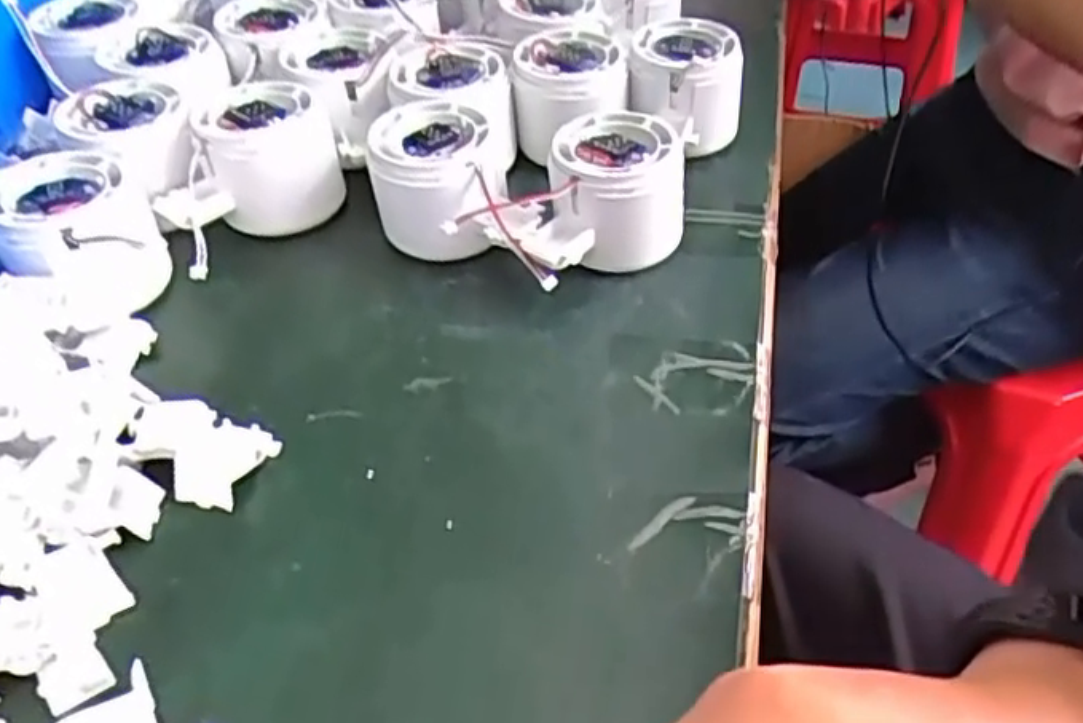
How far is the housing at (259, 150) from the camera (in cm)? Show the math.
Opposite edges: (247, 82), (301, 233)
True size: about 7.4 cm
Size in pixels = sqrt((301 - 247)^2 + (233 - 82)^2) = 160 px
Focal length: about 950 px
Distance = focal length * true size / size in pixels = 950 * 7.4 / 160 = 43.9 cm
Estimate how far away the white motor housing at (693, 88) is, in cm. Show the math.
Opposite edges: (690, 17), (690, 159)
True size: about 7.4 cm
Size in pixels = 159 - 17 = 142 px
Distance = focal length * true size / size in pixels = 950 * 7.4 / 142 = 49.5 cm
